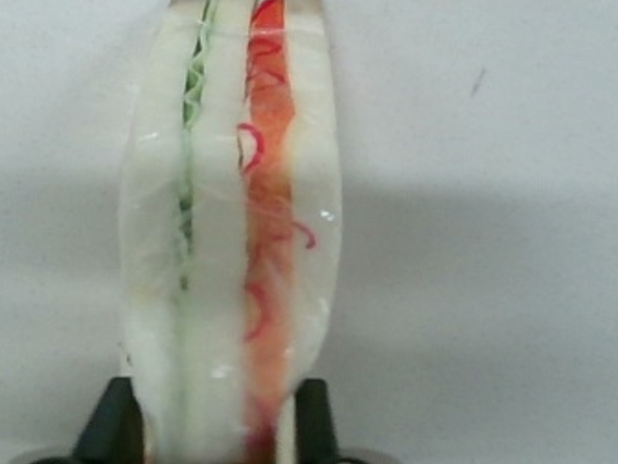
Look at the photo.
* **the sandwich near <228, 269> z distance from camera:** 15 cm
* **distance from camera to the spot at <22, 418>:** 23 cm
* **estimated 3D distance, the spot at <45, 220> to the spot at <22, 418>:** 7 cm
